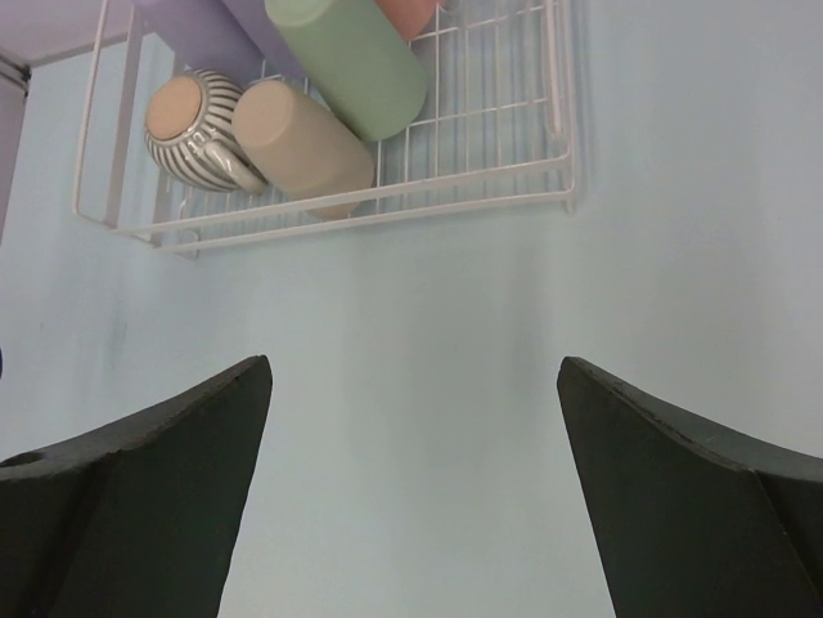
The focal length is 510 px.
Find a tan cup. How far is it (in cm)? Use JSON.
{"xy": [289, 135], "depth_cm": 34.2}
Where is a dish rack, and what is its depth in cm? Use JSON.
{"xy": [490, 142], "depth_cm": 44.3}
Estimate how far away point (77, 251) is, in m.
0.606
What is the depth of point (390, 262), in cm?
45.6
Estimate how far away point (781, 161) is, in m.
0.359
